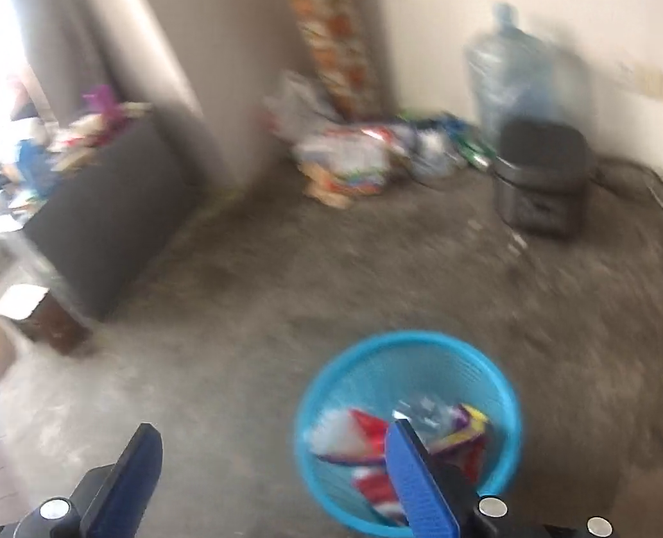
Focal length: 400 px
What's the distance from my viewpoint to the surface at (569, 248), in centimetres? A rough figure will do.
81cm, roughly.
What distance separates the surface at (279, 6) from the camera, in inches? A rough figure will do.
48in.
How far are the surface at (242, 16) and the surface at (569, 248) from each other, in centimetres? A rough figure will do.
~120cm
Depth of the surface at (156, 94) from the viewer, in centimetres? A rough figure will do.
117cm or so.
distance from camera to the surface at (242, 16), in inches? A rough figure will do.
44in, roughly.
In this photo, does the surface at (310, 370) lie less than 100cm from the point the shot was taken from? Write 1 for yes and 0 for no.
1
